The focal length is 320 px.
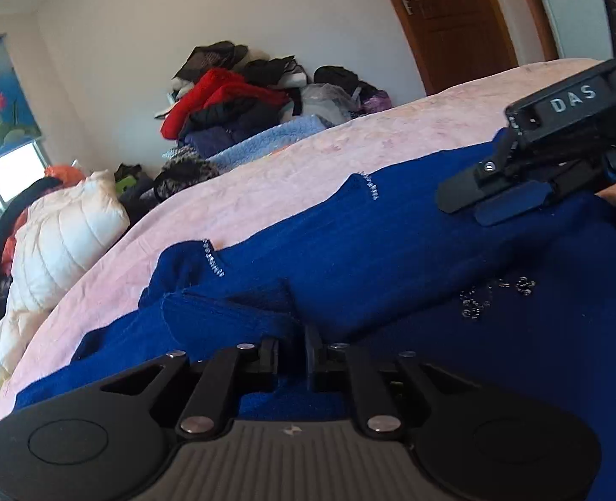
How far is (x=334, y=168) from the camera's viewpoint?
376mm

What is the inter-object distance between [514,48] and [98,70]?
327.2 centimetres

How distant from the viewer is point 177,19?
1680 mm

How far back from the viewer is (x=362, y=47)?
1.82m

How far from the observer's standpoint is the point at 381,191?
0.27 m

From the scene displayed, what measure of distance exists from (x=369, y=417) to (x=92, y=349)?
0.26 metres

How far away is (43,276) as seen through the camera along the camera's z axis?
41.9cm

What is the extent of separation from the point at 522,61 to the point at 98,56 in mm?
3313

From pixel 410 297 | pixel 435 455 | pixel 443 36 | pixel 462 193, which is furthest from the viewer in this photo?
pixel 443 36

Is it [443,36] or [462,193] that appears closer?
[462,193]

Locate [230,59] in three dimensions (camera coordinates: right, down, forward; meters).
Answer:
(-0.410, -1.050, 1.479)

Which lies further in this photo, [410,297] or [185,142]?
[185,142]

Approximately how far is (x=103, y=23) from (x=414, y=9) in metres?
2.33

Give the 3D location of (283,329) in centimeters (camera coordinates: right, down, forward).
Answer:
(-1.0, 3.3, 12.9)

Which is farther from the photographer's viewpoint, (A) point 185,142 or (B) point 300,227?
(A) point 185,142

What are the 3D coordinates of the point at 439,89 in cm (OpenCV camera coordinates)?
(94.5, -114.0, 191.5)

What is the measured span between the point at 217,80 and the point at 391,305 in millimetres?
1556

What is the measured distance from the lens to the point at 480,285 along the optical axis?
0.488 ft

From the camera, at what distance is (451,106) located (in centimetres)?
44.3

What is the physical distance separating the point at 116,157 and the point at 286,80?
1640mm

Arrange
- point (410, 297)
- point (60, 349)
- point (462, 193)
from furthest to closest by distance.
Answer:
point (60, 349) → point (462, 193) → point (410, 297)

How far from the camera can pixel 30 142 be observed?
60.00 inches

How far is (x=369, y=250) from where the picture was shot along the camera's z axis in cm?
20.8
